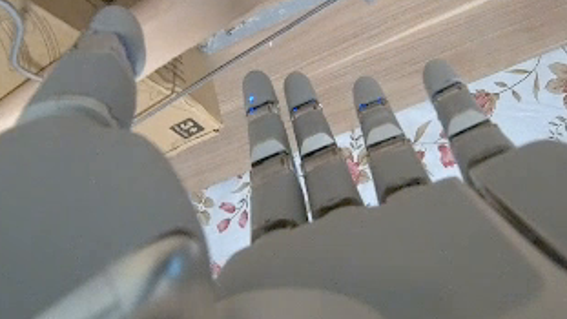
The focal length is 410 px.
From where the picture was taken, the point at (564,70) is about 47.7cm away.
The distance from the camera to the point at (367,35) is 35.4cm.
In this image, the depth of the point at (334,77) is roughly 40.7cm.
Looking at the point at (318,66) and the point at (181,28), the one further back is the point at (318,66).
The camera sees the point at (186,106) at a depth of 25.9cm.
